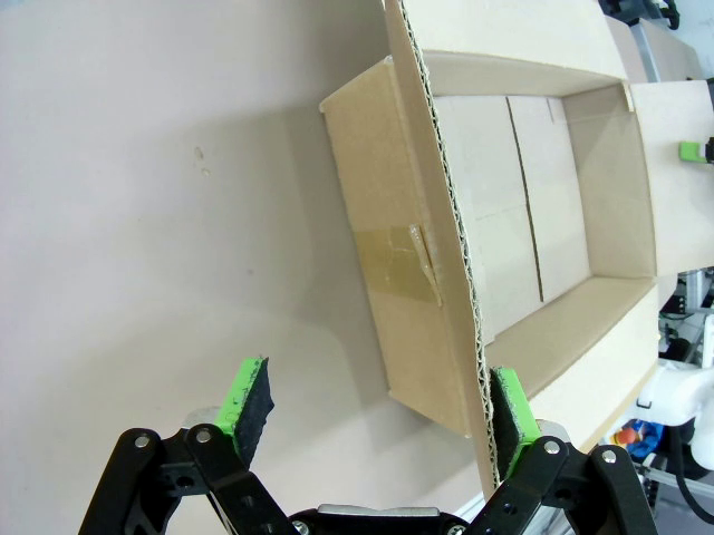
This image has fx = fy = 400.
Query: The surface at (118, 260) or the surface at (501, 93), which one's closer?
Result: surface at (118, 260)
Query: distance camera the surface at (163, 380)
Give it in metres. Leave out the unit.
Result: 0.248
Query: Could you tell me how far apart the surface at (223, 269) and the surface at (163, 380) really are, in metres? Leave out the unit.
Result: 0.089
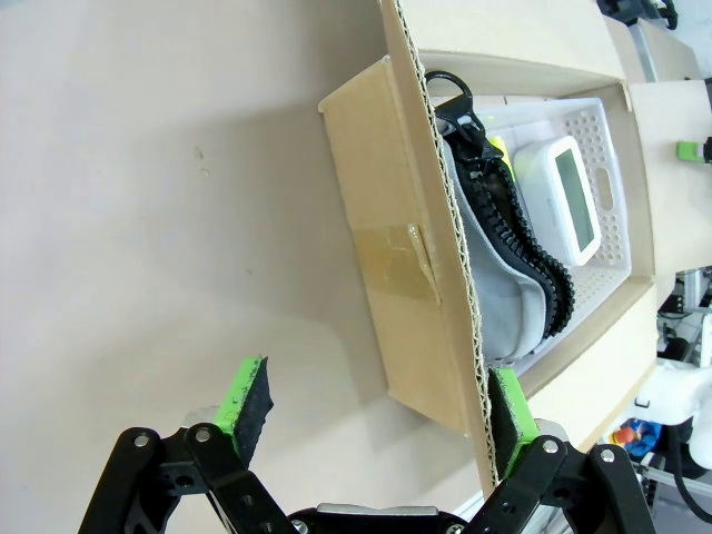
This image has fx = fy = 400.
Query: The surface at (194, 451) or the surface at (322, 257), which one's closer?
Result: surface at (194, 451)
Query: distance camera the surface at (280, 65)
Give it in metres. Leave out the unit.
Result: 0.288
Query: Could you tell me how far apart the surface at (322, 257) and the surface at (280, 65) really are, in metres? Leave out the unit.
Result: 0.163
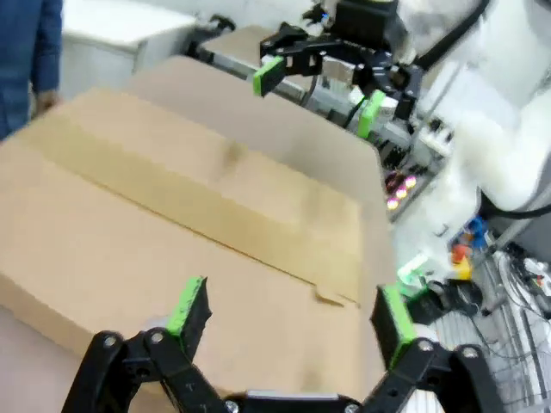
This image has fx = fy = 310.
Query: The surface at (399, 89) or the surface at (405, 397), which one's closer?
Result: surface at (405, 397)
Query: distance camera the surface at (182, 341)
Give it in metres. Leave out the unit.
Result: 0.105
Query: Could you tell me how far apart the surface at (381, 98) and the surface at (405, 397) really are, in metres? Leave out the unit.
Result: 0.207
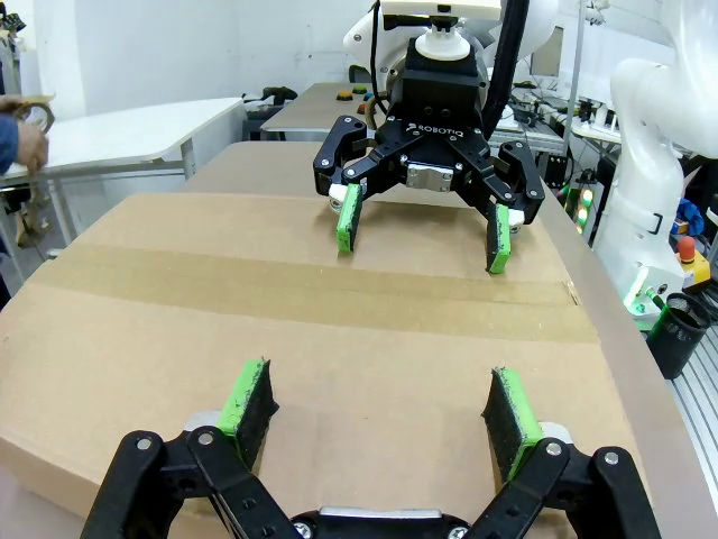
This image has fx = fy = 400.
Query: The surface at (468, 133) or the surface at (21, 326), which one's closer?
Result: surface at (21, 326)
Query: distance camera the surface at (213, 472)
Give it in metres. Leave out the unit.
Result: 0.084
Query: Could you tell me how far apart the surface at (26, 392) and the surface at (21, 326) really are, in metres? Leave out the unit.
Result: 0.065
